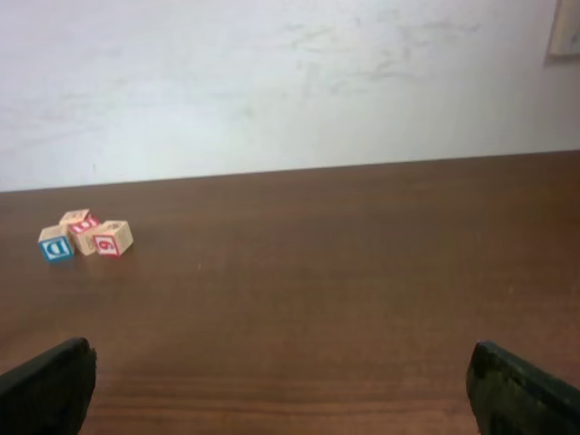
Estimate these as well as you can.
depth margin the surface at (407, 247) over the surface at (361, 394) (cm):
15
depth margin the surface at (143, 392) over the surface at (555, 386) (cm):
22
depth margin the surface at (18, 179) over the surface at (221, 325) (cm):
31
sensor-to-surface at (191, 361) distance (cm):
31
